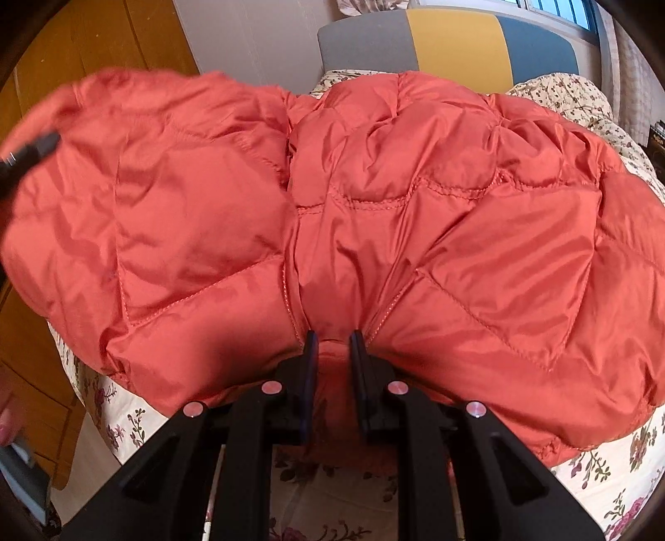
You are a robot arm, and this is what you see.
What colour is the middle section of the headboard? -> Yellow
Let me know the depth of the orange quilted jacket at pixel [457, 208]. In centimeters, please. -> 10.6
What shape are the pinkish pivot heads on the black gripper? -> Small and round
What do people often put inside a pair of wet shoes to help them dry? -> Crumpled newspaper
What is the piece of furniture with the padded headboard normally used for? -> It is normally used for sleeping and resting.
Straight-line distance, the spot at pixel [415, 264] to the orange quilted jacket at pixel [457, 208] in centimeters? -> 3.6
